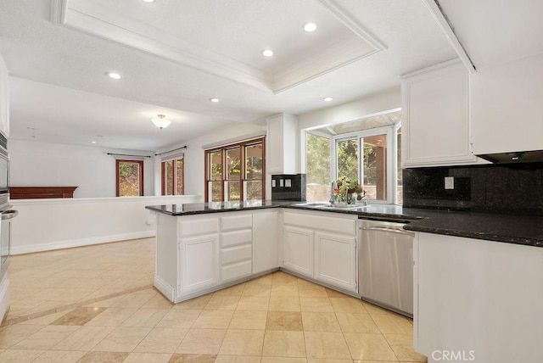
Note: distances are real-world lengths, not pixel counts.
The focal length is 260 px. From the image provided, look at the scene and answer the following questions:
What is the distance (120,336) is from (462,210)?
116 inches

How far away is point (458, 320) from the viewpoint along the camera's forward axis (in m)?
1.42

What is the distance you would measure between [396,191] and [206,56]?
2618 millimetres

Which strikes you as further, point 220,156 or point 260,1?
point 220,156

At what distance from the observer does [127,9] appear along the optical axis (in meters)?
1.81

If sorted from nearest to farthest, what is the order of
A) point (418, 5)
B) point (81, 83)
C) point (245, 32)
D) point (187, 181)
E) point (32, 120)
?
point (418, 5), point (245, 32), point (81, 83), point (32, 120), point (187, 181)

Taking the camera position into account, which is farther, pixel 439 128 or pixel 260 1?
pixel 439 128

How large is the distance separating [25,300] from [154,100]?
7.89ft

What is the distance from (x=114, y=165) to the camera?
8.17 metres

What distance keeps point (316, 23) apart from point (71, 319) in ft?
10.0

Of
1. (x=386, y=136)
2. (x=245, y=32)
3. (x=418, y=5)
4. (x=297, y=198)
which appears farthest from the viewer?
(x=297, y=198)

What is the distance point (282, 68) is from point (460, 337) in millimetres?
2559

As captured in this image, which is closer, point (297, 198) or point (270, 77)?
point (270, 77)

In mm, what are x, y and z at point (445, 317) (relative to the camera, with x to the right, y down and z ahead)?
(982, 767, 1467)

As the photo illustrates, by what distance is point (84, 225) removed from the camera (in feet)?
15.6

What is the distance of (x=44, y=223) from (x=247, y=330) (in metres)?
4.36

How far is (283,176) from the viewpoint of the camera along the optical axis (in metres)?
4.05

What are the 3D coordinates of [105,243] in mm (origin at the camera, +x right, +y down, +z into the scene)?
(-3113, 1170, 4891)

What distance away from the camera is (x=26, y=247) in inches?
164

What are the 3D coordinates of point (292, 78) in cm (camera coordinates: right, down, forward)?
(22, -107, 270)

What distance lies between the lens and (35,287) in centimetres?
281

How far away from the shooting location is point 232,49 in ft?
7.61

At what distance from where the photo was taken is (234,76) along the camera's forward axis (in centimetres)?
257
